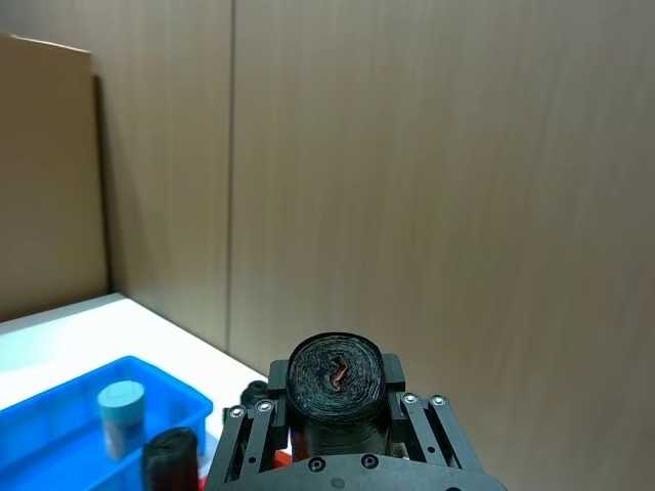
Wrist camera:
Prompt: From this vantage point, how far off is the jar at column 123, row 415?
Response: 46.0 cm

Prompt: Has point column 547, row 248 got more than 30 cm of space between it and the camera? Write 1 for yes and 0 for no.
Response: 1

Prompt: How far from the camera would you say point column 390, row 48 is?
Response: 45.2 cm

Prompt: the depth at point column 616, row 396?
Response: 37.8 cm

